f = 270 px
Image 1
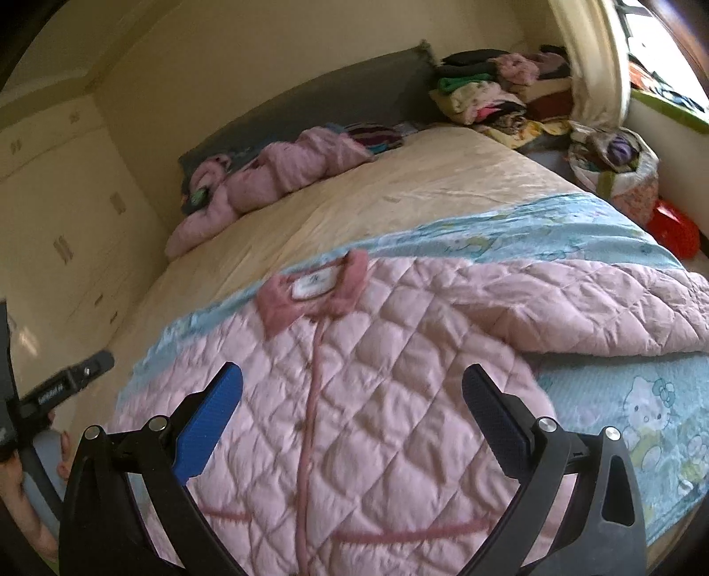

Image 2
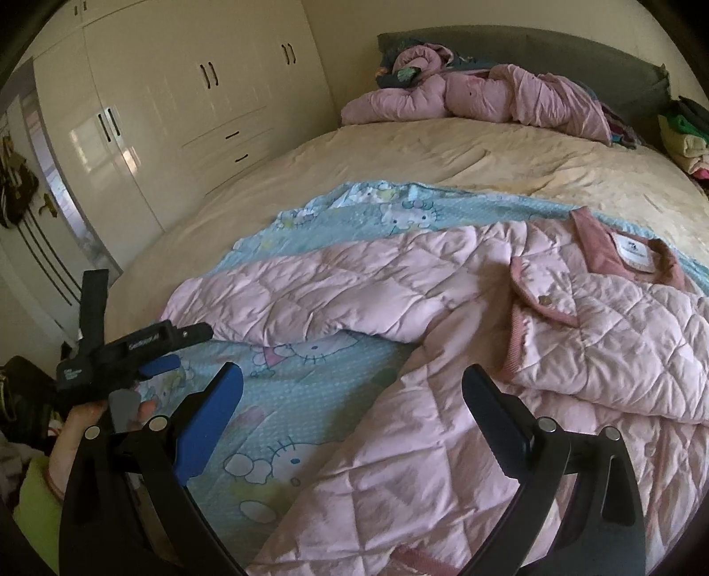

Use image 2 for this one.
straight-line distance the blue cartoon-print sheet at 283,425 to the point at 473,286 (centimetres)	23.6
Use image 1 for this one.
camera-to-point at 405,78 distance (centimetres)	140.4
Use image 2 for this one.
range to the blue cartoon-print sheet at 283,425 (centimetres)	23.2
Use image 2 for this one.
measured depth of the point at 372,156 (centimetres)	79.1
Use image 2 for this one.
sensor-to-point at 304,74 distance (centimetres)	185.9
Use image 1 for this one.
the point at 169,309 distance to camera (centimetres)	88.5
